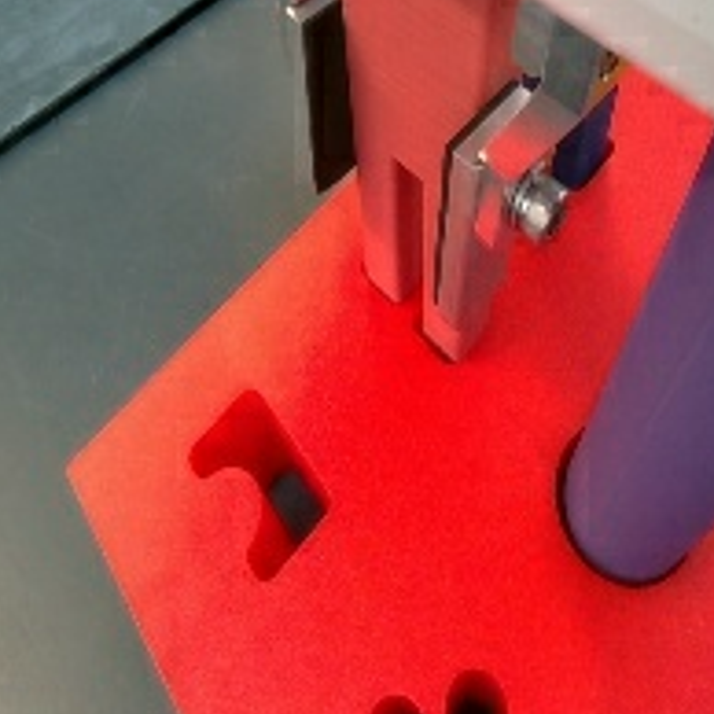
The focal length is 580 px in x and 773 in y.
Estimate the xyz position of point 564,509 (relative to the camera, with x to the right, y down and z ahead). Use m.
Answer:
(0.057, 0.031, 0.155)

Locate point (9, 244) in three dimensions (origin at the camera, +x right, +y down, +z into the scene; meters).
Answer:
(-0.180, -0.044, 0.299)

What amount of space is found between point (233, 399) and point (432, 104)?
9.5 cm

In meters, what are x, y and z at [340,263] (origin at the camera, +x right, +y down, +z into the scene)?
(-0.006, -0.024, 0.197)

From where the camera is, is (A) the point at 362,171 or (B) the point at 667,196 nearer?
(A) the point at 362,171

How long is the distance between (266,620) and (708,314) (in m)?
0.12

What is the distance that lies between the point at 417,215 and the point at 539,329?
1.87 inches

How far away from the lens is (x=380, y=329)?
0.18m

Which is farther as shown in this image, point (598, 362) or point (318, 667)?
point (598, 362)

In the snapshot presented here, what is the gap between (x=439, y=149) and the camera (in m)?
0.13

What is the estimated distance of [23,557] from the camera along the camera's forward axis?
0.23m

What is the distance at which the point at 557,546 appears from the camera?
0.15 meters

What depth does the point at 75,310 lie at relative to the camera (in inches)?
10.83

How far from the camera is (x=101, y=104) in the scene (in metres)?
0.33

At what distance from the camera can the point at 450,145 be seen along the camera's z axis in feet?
0.38

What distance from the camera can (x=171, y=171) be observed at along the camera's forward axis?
30.2 centimetres

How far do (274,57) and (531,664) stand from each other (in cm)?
27.6

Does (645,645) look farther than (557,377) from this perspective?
No

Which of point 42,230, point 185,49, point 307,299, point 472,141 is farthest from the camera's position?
point 185,49

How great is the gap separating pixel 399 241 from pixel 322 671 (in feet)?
0.30

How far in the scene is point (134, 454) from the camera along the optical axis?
7.07 inches

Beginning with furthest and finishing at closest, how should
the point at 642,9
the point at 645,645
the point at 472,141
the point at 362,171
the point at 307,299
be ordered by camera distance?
the point at 307,299 > the point at 362,171 > the point at 645,645 > the point at 472,141 > the point at 642,9

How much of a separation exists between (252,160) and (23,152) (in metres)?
0.14
